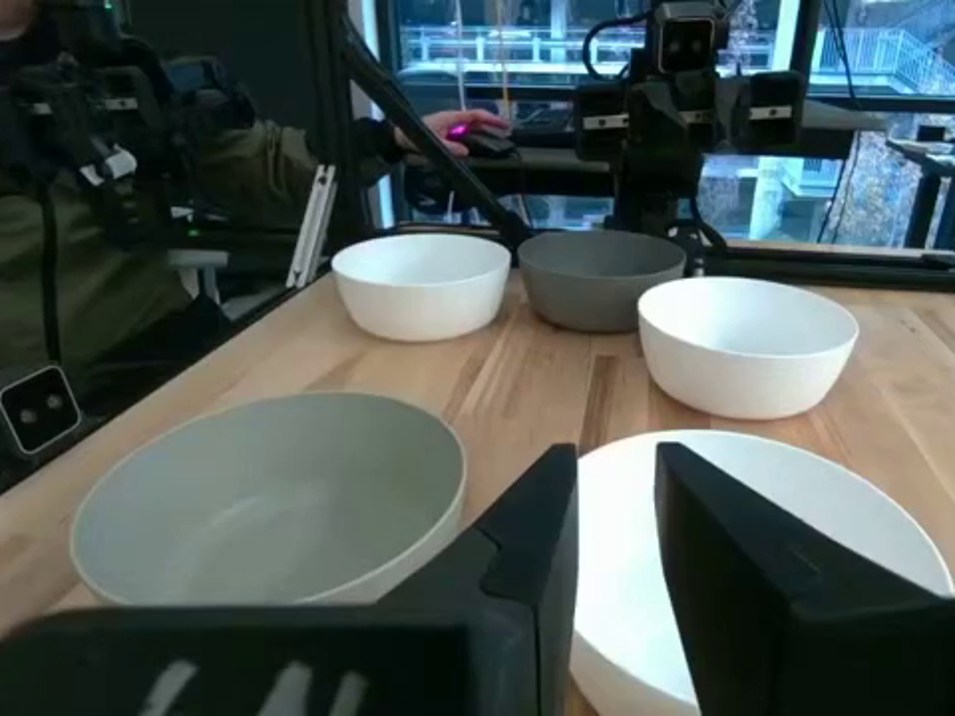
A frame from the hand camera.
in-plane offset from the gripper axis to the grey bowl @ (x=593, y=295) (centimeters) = right: 2 and down: 9
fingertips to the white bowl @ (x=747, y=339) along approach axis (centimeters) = 41
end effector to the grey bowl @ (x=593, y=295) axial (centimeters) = 44
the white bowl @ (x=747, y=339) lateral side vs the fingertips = right
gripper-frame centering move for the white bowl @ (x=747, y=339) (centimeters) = right: 14 and down: 12
